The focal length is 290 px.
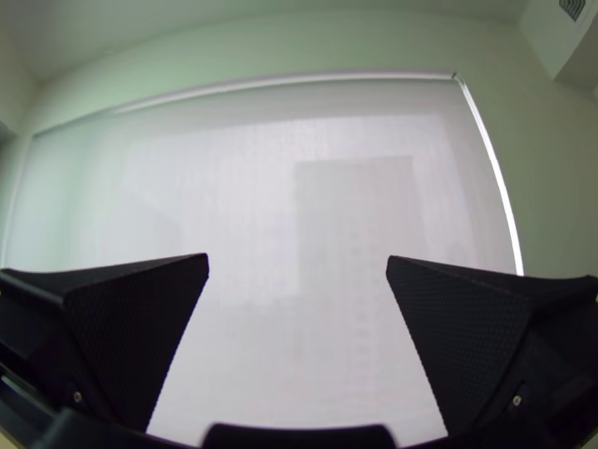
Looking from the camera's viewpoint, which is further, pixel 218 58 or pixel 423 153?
pixel 218 58

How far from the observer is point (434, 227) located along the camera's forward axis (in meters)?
0.648

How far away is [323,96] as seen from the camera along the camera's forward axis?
775 millimetres

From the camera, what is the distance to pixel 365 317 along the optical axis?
61.0 centimetres

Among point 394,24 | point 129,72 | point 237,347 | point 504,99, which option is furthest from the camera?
point 129,72

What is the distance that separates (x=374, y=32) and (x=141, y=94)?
86.2 centimetres

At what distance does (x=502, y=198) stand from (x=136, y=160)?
3.578ft

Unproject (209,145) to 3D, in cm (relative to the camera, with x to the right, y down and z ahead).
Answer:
(-25.5, -21.9, 76.2)

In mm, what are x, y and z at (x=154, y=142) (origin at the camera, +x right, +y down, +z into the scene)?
(-455, -246, 789)

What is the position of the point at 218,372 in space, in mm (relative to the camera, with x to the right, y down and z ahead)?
(-187, 358, 596)

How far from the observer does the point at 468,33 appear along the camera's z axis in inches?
30.02

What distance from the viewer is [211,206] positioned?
27.97 inches

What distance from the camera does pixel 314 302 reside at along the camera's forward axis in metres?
0.630

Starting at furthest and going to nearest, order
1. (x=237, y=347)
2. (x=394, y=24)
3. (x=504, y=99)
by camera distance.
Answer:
(x=394, y=24) > (x=504, y=99) > (x=237, y=347)

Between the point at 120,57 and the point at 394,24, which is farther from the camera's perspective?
the point at 120,57

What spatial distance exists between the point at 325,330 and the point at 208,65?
0.887 m

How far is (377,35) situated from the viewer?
30.92 inches

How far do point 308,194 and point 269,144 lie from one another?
0.593 feet

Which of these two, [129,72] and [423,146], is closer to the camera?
[423,146]

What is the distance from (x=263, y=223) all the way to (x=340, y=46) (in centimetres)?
61.3

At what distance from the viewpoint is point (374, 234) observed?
2.158ft

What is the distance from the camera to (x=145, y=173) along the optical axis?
759mm

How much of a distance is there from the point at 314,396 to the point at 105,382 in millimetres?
633
